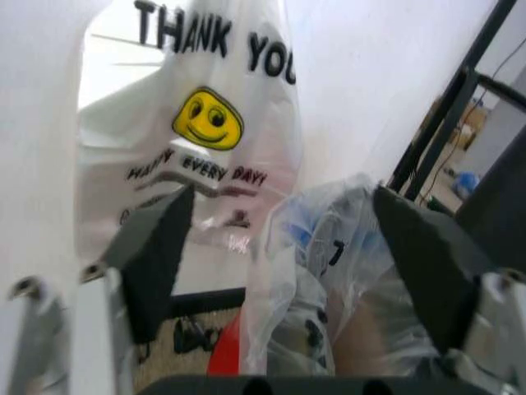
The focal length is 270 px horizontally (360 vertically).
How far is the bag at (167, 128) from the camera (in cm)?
33.5
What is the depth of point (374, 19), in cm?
41.5
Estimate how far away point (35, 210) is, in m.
0.35
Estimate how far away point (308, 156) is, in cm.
50.5
